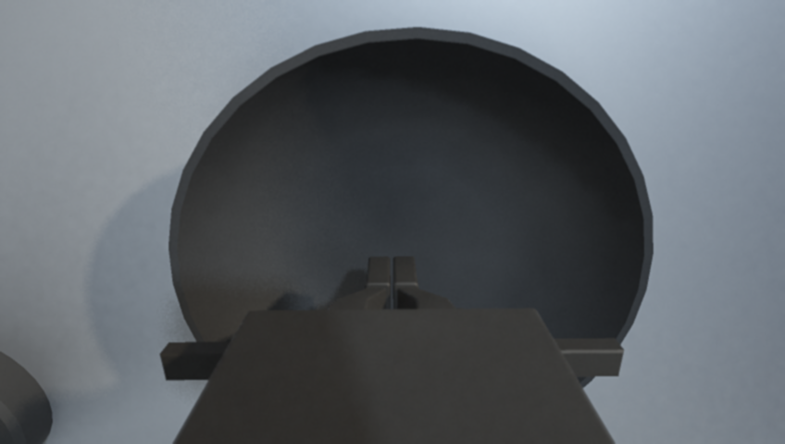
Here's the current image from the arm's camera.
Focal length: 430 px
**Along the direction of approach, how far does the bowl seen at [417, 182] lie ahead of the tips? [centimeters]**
2.8

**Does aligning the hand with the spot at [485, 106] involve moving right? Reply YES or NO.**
YES

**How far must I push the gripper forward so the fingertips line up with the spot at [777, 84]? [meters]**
0.029

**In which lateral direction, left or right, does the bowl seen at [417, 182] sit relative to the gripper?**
right

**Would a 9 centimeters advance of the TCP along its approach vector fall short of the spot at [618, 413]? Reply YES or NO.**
NO

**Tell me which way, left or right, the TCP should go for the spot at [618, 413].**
right

